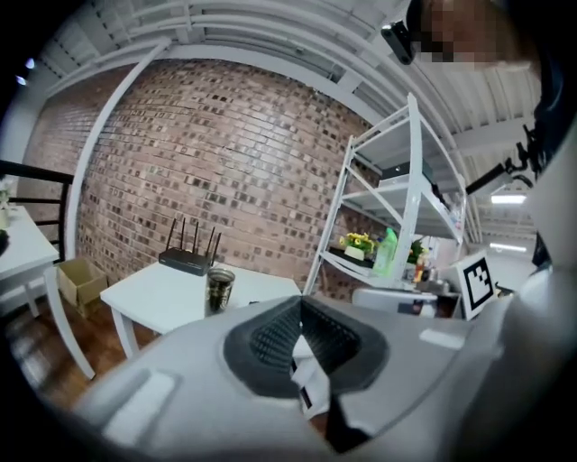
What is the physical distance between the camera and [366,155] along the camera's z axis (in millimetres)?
940

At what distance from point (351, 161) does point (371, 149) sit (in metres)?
0.181

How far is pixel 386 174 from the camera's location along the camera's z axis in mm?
620

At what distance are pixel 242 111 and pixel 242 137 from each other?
0.231 metres

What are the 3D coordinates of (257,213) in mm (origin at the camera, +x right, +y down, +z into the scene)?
(-223, -99, 857)

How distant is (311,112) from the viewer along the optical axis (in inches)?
35.14

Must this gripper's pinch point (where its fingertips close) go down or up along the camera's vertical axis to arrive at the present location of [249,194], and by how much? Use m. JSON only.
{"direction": "up", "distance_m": 0.274}

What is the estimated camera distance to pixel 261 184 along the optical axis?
85.0 cm

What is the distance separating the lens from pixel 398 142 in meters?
0.643

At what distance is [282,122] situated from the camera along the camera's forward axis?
84.7 cm

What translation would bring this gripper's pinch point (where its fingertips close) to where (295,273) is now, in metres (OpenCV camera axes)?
(0.017, 0.274, 0.842)

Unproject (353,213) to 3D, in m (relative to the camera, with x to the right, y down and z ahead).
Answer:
(0.501, -0.124, 1.037)

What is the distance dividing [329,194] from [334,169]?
0.212m

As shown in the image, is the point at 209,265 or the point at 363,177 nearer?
the point at 209,265

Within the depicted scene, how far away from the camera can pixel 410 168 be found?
16.01 inches

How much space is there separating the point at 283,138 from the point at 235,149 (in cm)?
34.1

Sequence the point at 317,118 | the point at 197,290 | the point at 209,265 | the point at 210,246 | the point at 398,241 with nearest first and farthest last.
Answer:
the point at 398,241 < the point at 197,290 < the point at 209,265 < the point at 210,246 < the point at 317,118

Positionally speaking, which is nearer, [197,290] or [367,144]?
[197,290]

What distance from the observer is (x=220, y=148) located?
0.760 m

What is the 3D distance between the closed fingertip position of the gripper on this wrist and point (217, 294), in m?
0.320

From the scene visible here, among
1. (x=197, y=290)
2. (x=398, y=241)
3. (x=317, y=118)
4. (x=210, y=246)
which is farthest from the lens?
(x=317, y=118)

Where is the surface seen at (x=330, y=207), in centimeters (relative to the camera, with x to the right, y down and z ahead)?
(28.8, -15.5, 98.6)

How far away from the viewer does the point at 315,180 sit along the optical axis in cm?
94.3

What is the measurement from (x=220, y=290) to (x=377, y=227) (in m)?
1.266

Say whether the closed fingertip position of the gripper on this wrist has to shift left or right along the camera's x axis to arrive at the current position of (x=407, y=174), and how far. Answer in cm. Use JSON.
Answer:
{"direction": "right", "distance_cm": 51.5}

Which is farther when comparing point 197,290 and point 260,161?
point 260,161

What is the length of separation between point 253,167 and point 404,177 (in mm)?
851
